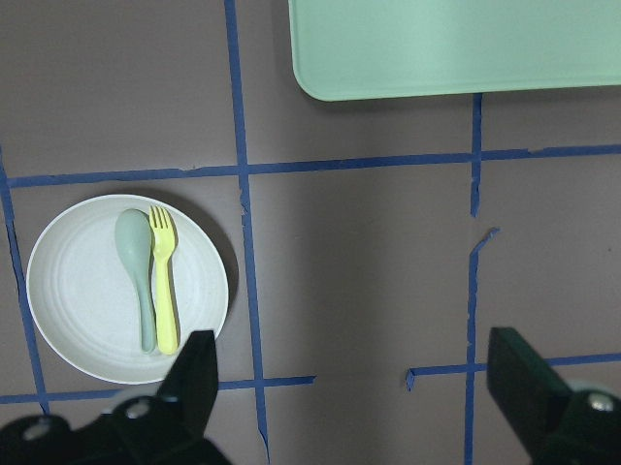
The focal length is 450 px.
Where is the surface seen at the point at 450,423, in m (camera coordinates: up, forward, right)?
(-0.226, 0.530, 0.155)

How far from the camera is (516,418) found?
0.12 meters

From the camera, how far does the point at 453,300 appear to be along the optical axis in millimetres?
499

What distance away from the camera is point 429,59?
0.44 metres

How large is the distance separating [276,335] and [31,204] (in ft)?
0.94

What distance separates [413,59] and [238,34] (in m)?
0.17

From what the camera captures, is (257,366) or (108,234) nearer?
(108,234)

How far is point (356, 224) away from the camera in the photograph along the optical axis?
47.7 centimetres

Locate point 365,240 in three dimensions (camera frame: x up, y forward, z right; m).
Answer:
(-0.010, 0.481, 0.050)

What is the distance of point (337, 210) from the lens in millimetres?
473

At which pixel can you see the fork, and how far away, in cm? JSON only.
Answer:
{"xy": [166, 292], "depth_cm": 47.2}

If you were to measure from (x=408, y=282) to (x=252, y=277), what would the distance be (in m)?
0.17

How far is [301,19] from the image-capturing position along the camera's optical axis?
0.43 metres

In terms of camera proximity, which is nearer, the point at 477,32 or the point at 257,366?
the point at 477,32

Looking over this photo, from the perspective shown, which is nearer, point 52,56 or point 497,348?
point 497,348

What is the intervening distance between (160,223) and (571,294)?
1.477ft

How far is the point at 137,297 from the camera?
0.47 m

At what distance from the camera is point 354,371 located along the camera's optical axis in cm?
51.1
